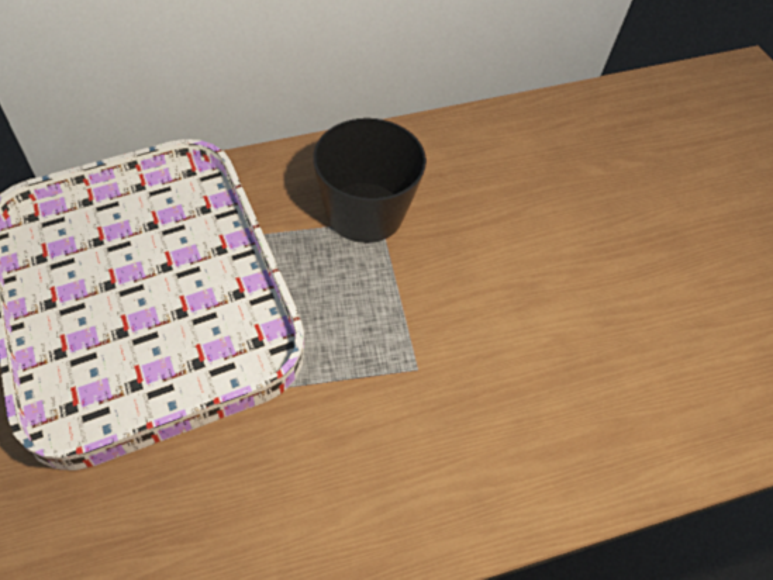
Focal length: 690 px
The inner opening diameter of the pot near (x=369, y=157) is 124 millimeters.
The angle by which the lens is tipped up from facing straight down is 33°.
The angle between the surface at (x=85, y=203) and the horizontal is 0°.
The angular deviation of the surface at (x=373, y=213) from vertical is 9°.
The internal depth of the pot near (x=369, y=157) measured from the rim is 98 millimeters.
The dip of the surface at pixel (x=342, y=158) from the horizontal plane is 81°.
